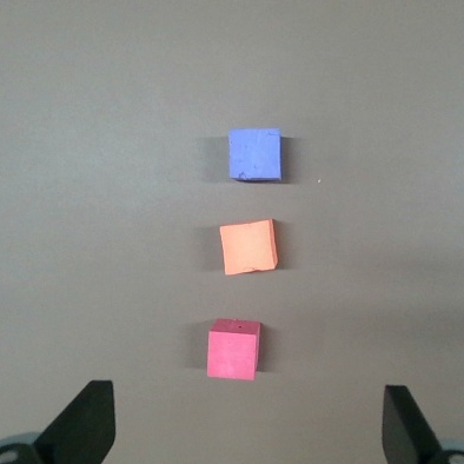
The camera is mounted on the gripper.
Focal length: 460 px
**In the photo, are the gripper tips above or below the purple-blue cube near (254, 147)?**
below

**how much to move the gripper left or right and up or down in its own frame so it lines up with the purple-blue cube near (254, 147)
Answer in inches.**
0.7 in left and 5.4 in up

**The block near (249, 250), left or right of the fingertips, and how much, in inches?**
1.0 in left

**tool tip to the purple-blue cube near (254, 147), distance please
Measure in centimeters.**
42.0 cm

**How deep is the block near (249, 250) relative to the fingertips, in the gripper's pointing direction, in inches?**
15.5 in

